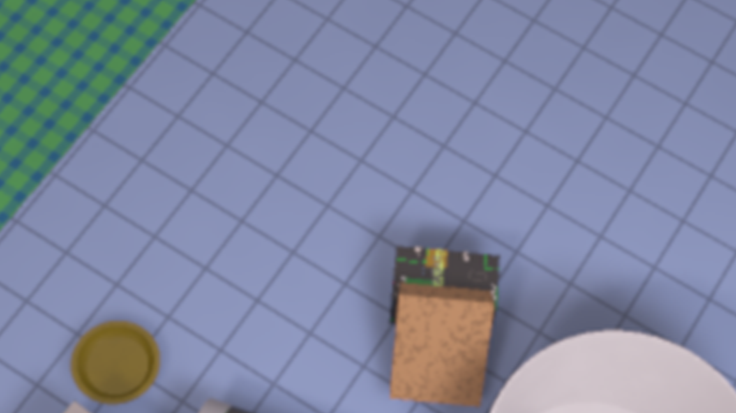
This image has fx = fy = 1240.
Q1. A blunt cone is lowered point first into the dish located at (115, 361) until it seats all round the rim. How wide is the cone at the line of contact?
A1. 5.1 centimeters.

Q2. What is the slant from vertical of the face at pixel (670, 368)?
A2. 8 degrees.

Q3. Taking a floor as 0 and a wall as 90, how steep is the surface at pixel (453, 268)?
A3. 0 degrees.

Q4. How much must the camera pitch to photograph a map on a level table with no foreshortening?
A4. 27 degrees.

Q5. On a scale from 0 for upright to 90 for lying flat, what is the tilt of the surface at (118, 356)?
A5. 90 degrees.

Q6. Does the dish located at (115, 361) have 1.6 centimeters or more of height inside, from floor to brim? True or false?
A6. False.

